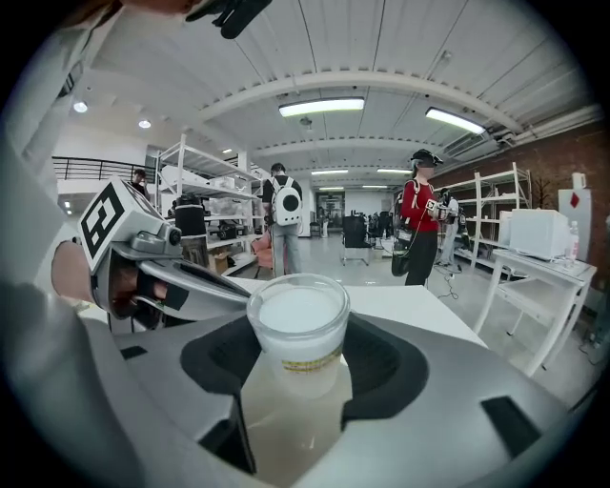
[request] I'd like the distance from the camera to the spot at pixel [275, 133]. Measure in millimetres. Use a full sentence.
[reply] Looking through the camera, the spot at pixel [275, 133] is about 2826mm away.
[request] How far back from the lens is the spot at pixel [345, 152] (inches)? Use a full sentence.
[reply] Relative to the camera, the spot at pixel [345, 152] sits at a depth of 146in.
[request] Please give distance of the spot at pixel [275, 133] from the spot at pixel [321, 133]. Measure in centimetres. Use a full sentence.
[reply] In the real scene, the spot at pixel [275, 133] and the spot at pixel [321, 133] are separated by 106cm, point to point.
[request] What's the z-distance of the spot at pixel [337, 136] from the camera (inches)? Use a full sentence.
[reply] The spot at pixel [337, 136] lies at roughly 117in from the camera.
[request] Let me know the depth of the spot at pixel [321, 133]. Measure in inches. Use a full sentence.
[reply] The range from the camera to the spot at pixel [321, 133] is 113in.
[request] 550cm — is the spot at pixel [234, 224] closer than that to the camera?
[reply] yes
